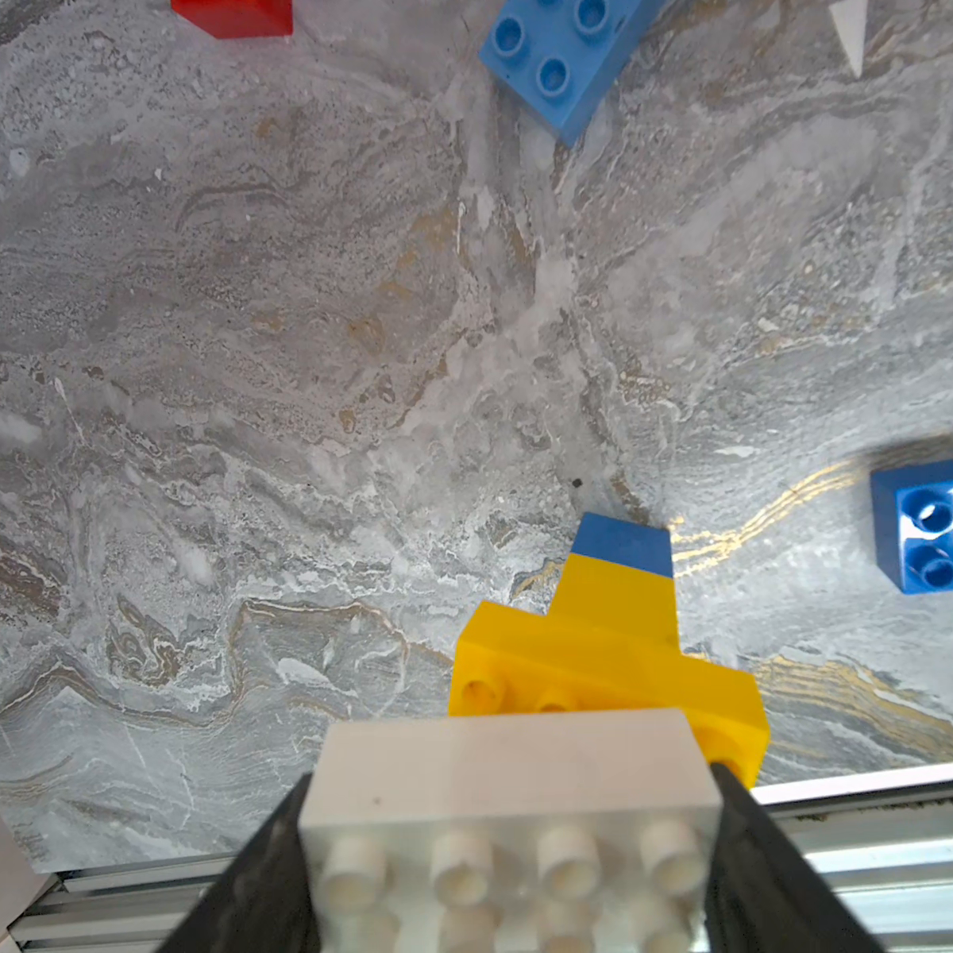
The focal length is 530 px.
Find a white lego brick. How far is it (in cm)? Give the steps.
Position in the image: (507, 831)
Endpoints: (299, 831), (715, 831)
Size in pixels = 715 - 299 = 416 px
Actual size ≈ 5.7 cm
Distance = focal length · actual size / size in pixels = 530 · 5.7 / 416 = 7.3 cm
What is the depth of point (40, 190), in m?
0.223
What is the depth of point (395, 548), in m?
0.223
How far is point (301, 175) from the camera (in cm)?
19.3
